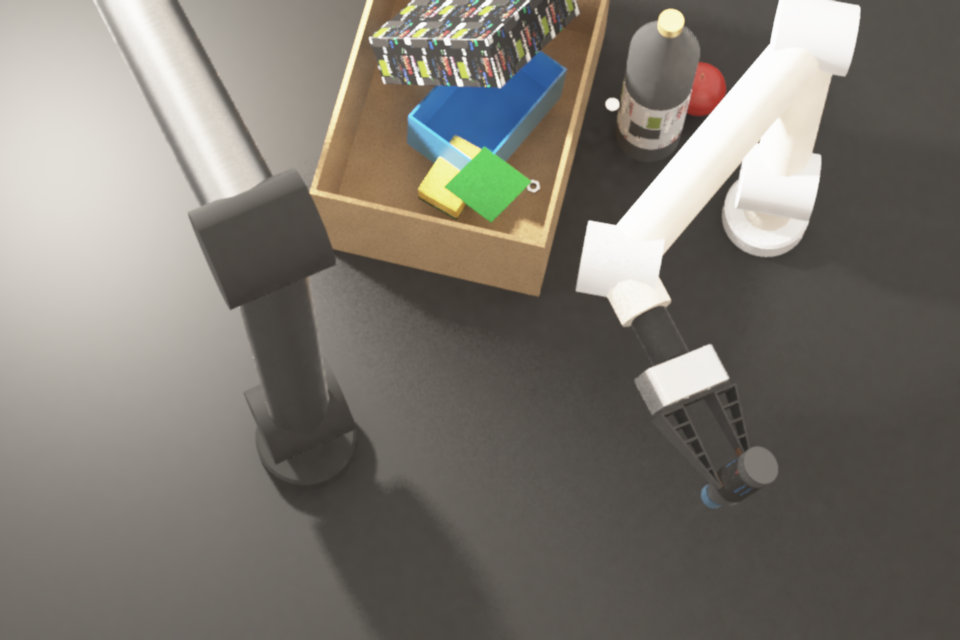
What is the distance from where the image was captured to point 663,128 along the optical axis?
2534 millimetres

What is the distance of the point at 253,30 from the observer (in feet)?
8.83

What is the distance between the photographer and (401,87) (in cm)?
266.0

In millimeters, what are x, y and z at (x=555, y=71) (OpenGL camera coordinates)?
(100, 329, -2580)

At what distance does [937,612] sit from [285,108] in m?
1.08

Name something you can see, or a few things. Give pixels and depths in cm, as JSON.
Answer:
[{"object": "bottle", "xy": [657, 88], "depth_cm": 242.7}]

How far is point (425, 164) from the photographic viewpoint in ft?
8.60

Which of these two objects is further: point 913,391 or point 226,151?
point 913,391

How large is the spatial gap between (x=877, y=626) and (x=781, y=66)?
70.1 centimetres

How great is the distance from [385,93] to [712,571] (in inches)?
30.83

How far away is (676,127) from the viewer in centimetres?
255.4

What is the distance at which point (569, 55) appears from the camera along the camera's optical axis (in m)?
2.68

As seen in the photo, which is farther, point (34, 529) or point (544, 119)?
point (544, 119)

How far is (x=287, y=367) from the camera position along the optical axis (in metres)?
2.06

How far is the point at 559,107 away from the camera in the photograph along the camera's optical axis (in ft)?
8.70

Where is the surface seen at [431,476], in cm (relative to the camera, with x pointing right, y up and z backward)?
(-6.2, -19.9, -247.4)

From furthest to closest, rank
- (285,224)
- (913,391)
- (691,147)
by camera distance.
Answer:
(913,391) → (691,147) → (285,224)

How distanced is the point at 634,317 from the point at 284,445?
1.456 ft
